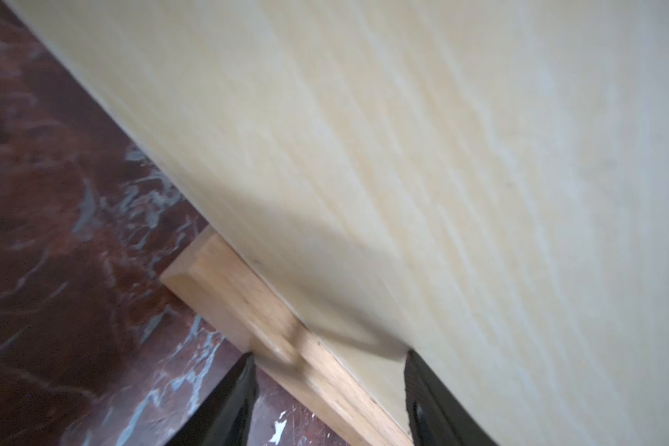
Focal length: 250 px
What planar move lines the claw up with the board seen at (432, 160), no forward motion (inches)? Format: JSON Use signs: + is right and up. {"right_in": 0.8, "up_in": 3.0}
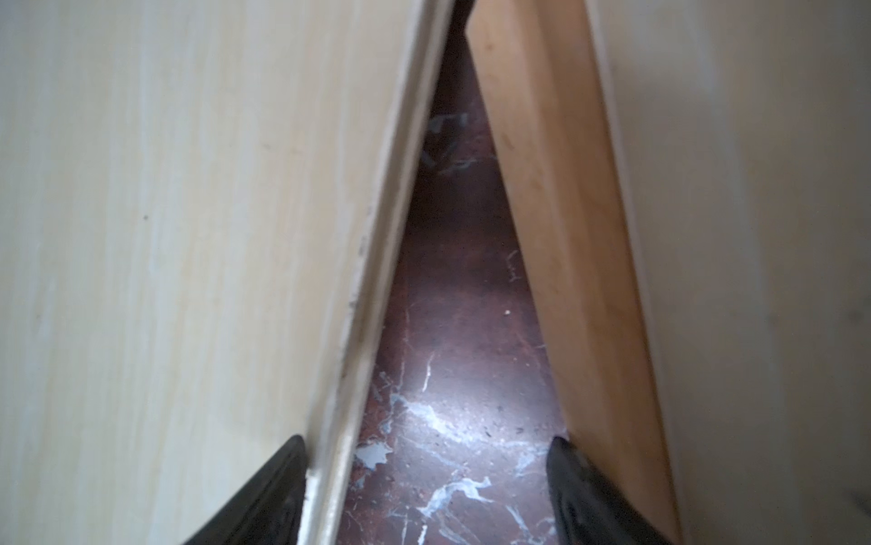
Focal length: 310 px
What planar move lines the claw up with the board seen at (213, 133), no forward motion (inches)? Format: JSON Count right and up as positive. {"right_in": -2.8, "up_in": 3.2}
